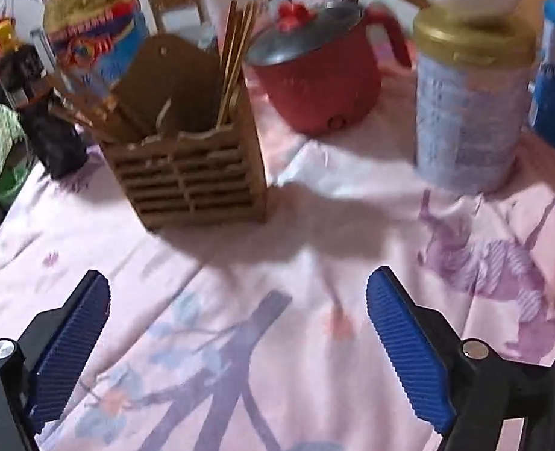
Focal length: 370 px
**Depth estimate for pixel (30, 392), please.**
0.064 m

**Which has the larger distance to the camera, pixel (1, 166) or pixel (485, 409)?**
pixel (1, 166)

**Range to pixel (182, 115)?**
0.352 m

**How much distance lies between pixel (182, 115) and pixel (1, 166), point to point?**
1.732 m

**Tell me the distance from the viewpoint to pixel (103, 229).**
0.422 m

**So is pixel (68, 285) further from the camera than 0.8 m, would you say? Answer yes or no.**
no

**What's the straight distance from pixel (68, 285) over to pixel (407, 258)?**
0.354 m

